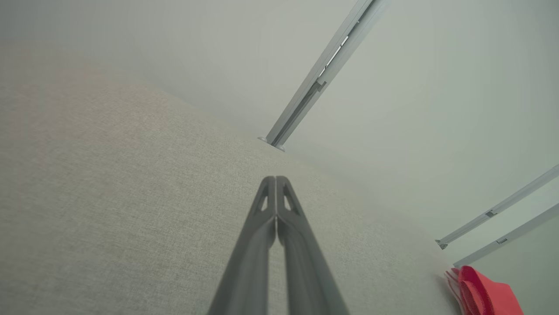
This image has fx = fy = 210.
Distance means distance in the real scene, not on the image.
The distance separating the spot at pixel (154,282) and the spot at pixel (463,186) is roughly 112.2 cm.
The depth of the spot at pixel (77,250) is 15.0 cm.
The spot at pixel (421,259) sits 44.9 cm from the camera.
